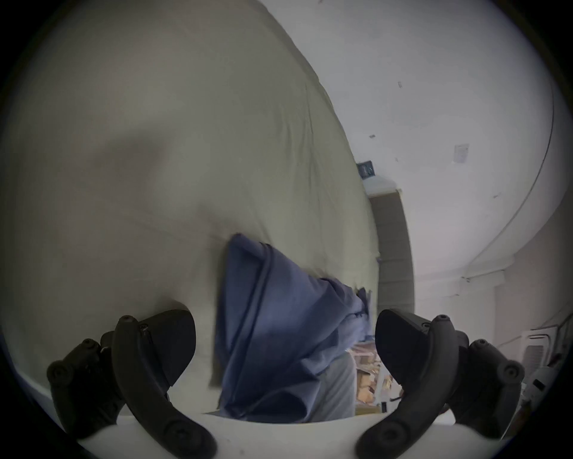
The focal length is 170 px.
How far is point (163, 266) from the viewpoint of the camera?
8.2 cm

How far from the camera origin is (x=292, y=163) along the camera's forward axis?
0.253 meters

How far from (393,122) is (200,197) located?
130.1 centimetres

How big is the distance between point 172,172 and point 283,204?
142 millimetres

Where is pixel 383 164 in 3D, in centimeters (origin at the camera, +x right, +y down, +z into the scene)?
(82.3, -56.0, 122.1)

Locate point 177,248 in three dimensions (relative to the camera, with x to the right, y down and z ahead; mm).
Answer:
(-69, 11, 92)

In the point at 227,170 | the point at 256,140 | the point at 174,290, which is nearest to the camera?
the point at 174,290

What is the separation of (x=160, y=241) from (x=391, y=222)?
1657 millimetres

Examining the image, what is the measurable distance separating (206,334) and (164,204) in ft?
0.303

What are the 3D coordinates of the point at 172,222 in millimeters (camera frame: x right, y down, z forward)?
(-72, -5, 91)

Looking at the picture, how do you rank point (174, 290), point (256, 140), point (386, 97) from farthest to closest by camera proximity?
point (386, 97)
point (256, 140)
point (174, 290)

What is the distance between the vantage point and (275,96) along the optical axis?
23.3 cm

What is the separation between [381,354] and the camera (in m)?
0.064

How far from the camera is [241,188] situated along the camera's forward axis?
5.97 inches

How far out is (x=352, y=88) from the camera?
721mm

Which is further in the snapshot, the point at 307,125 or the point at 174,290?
the point at 307,125

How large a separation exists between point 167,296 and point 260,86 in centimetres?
28.2

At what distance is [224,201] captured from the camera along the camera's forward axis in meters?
0.132

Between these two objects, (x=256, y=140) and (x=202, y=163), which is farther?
(x=256, y=140)

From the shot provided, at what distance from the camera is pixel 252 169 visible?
0.168 metres

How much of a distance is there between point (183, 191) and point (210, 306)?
0.082 m

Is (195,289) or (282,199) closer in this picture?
(195,289)

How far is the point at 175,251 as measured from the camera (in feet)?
0.297
